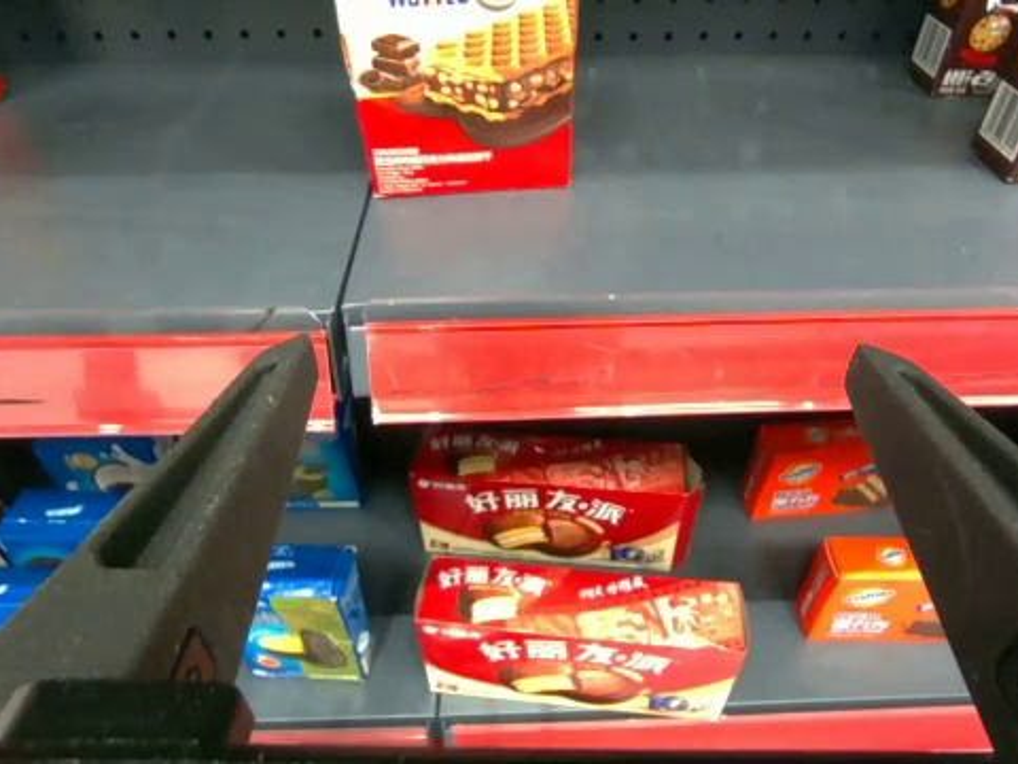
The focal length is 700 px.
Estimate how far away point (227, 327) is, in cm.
25.6
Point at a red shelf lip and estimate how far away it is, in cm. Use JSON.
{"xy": [66, 383], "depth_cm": 25.4}
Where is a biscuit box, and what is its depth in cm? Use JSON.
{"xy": [609, 639], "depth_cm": 46.3}
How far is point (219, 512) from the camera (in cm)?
8.4
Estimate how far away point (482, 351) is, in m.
0.256
